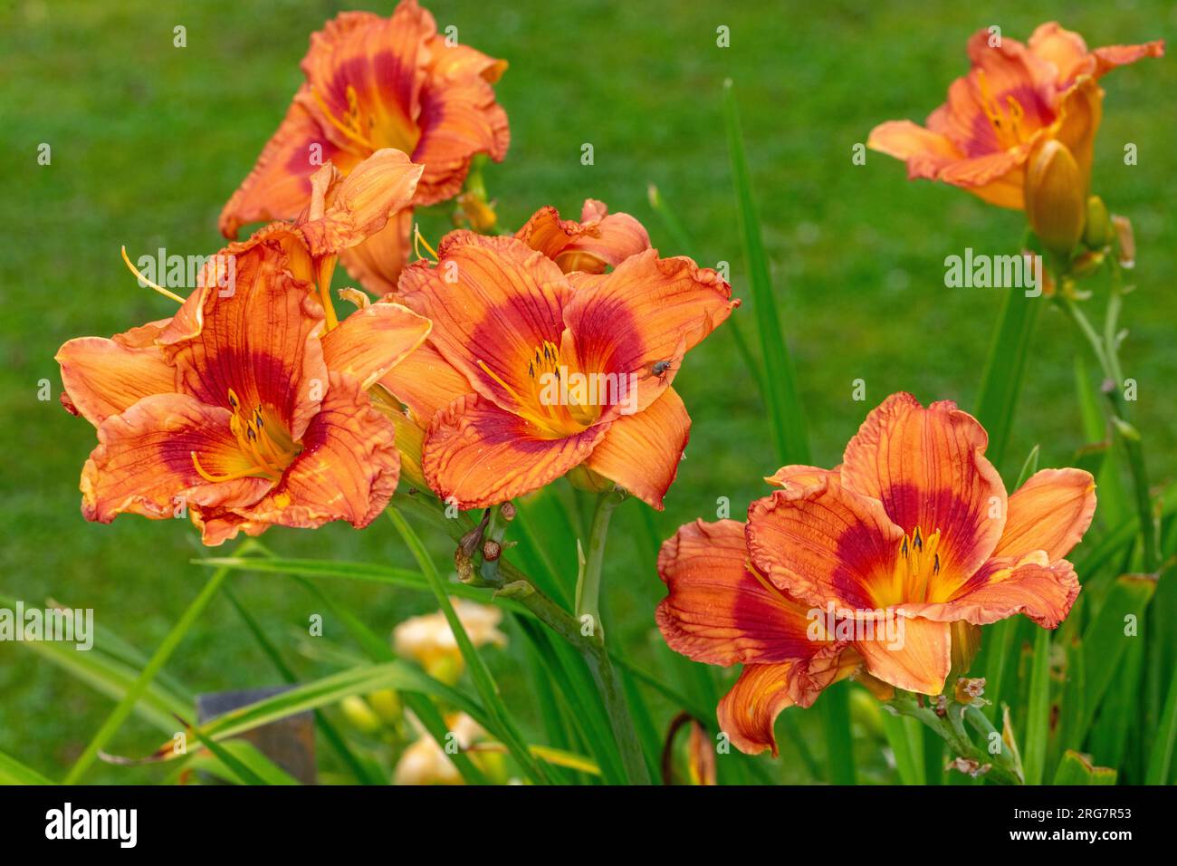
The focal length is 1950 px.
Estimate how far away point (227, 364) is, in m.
0.688
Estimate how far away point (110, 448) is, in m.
0.661
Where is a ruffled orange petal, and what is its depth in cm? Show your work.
Pixel: (252, 341)
Endpoints: (219, 254), (297, 437)
Size in the image = √((297 - 219)² + (437 - 254)²) = 199 px
Real size ≈ 6.9 cm
Depth = focal length · real size / size in the image = 1950 · 6.9 / 199 = 67.6 cm
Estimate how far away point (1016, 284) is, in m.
0.902
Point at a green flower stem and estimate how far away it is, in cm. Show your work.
Pixel: (553, 621)
Endpoints: (419, 492), (647, 784)
Size in the image = √((647 - 419)² + (784 - 492)²) = 370 px
Real size ≈ 13.3 cm
Depth = focal length · real size / size in the image = 1950 · 13.3 / 370 = 70.1 cm
